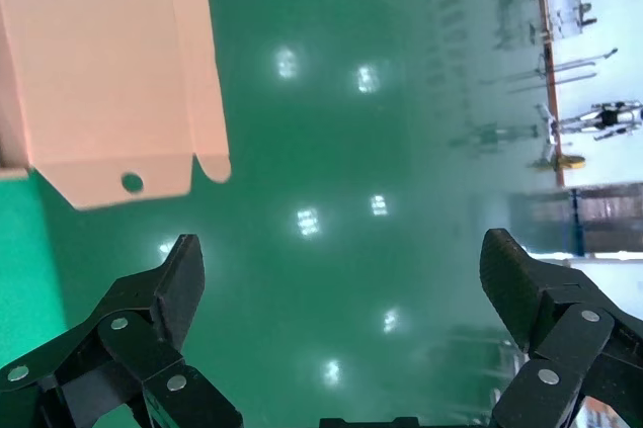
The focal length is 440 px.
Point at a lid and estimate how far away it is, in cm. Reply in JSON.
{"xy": [103, 85], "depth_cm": 45.6}
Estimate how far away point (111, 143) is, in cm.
46.0
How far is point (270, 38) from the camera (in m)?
0.69
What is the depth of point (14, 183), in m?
0.41
